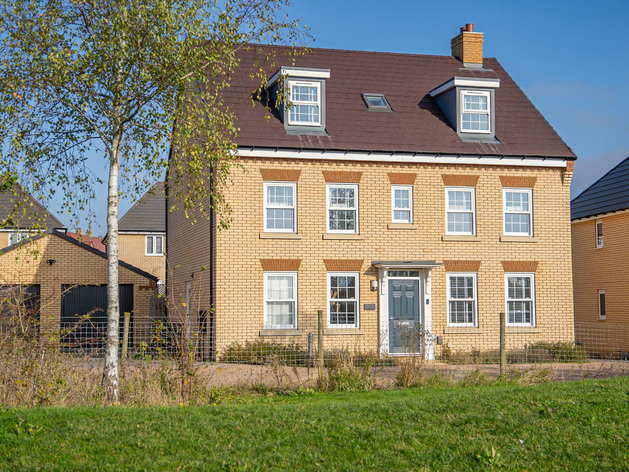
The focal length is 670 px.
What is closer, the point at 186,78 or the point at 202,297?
the point at 186,78

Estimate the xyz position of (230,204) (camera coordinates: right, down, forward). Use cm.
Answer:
(-235, -87, 1883)

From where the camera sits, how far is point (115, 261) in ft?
34.4

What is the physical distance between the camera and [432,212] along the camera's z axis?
20.5 meters

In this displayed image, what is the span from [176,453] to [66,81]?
582 cm

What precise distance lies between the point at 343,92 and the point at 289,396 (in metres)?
13.0

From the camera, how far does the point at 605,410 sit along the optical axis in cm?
949

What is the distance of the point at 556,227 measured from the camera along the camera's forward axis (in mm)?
21420

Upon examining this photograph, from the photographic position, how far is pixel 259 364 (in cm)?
1700

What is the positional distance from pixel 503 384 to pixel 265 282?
826cm

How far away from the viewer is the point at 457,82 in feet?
70.0

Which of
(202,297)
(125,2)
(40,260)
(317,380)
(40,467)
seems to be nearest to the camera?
(40,467)

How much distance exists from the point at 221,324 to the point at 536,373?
8796mm

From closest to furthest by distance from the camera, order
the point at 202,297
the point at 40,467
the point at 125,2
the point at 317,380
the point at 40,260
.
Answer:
1. the point at 40,467
2. the point at 125,2
3. the point at 317,380
4. the point at 202,297
5. the point at 40,260

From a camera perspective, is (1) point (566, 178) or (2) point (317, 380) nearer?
(2) point (317, 380)

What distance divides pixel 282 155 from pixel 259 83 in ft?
11.1

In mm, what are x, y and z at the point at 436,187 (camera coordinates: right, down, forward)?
(3718, -1467, 20617)

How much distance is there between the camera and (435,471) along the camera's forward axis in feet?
22.4

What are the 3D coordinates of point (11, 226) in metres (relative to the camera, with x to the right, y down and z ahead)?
(-4.58, -0.15, 10.08)

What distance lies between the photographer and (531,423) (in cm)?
862

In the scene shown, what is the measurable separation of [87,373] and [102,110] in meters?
4.07

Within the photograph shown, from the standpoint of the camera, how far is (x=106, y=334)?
10.9 meters
